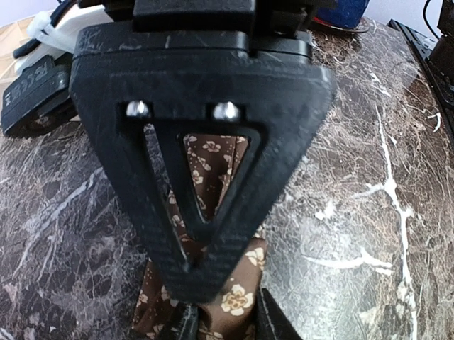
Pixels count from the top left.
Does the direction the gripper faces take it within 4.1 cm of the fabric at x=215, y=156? yes
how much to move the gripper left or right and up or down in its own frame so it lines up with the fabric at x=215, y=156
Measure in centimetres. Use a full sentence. Aligning the claw with the fabric at x=215, y=156 in gripper coordinates takes 0.7 cm to the left and 2.9 cm up.
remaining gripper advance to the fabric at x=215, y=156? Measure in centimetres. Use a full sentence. Along the gripper's pointing direction, the fabric at x=215, y=156 lies ahead of the fingertips by 9.2 cm.
